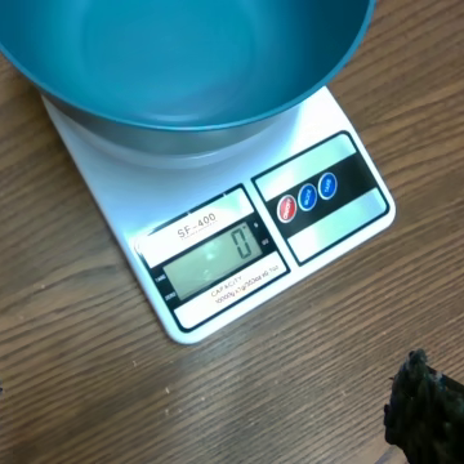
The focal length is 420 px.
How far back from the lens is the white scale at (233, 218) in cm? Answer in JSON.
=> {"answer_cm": 22.8}
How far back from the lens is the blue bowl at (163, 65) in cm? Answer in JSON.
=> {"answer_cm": 22.5}
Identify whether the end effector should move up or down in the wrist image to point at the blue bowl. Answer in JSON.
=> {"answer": "up"}
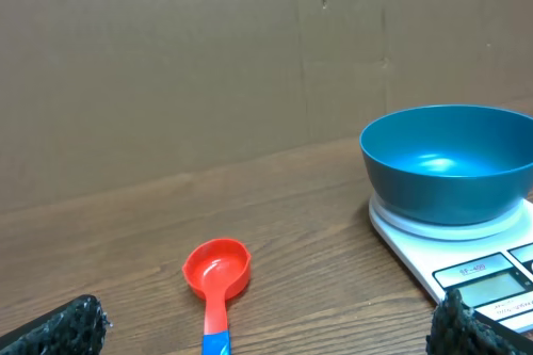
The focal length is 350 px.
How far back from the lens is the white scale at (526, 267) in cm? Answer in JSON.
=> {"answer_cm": 28.5}
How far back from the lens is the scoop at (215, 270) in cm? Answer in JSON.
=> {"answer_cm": 34.6}
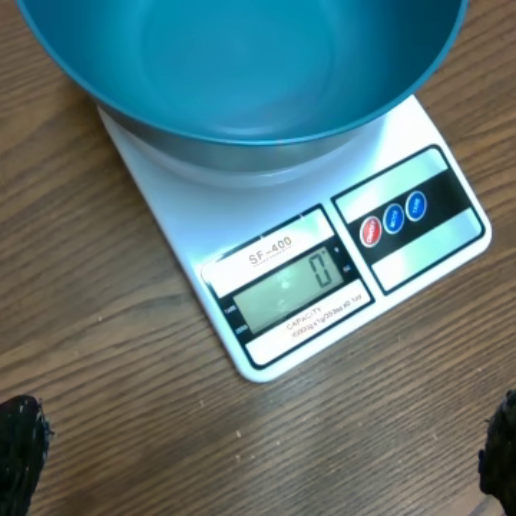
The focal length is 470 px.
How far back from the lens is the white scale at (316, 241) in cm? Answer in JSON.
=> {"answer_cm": 22.8}
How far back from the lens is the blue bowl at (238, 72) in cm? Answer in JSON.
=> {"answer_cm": 22.5}
